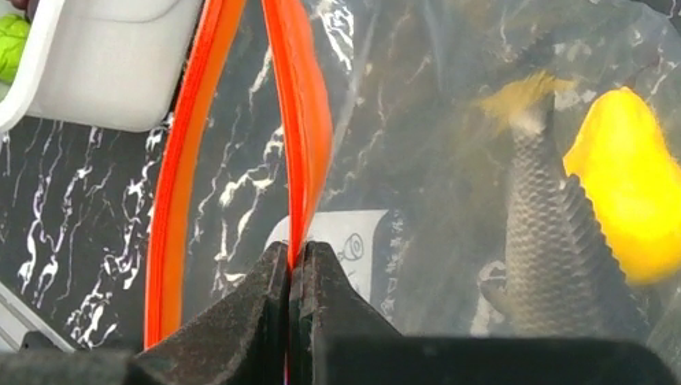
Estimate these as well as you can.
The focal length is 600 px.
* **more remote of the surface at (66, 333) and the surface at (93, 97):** The surface at (66, 333)
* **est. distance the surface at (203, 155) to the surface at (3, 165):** 12 in
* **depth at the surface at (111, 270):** 21 in
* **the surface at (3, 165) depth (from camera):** 26 in
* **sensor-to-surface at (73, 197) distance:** 23 in
